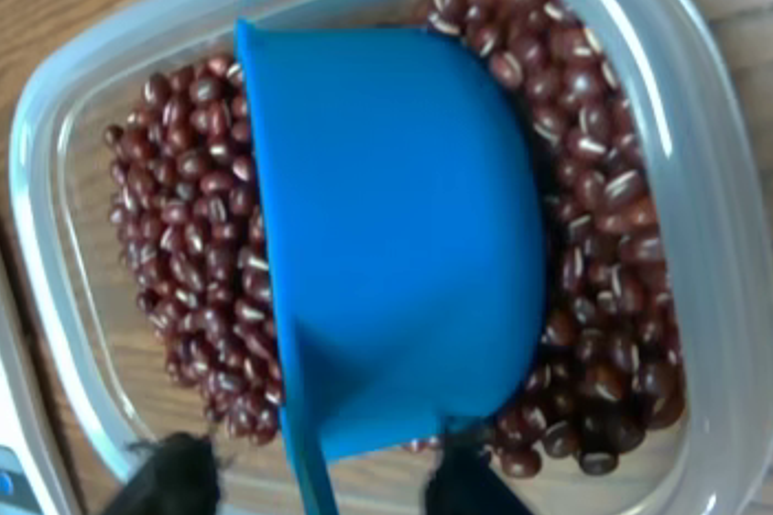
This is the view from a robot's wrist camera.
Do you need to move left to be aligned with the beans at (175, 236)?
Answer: yes
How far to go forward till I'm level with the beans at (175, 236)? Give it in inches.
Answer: 3.4 in
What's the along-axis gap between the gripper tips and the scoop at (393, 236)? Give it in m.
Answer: 0.026 m
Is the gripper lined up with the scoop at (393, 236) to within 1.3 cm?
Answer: no
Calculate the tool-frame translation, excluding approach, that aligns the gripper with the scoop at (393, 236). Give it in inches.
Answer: 0.4 in right, then 0.9 in up
